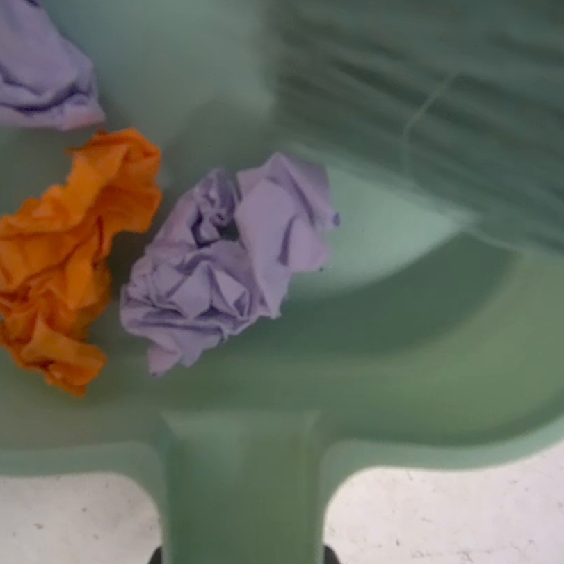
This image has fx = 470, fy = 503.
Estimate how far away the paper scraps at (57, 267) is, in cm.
7.9
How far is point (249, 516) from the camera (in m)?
0.075
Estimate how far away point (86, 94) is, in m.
0.082
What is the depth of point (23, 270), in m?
0.083
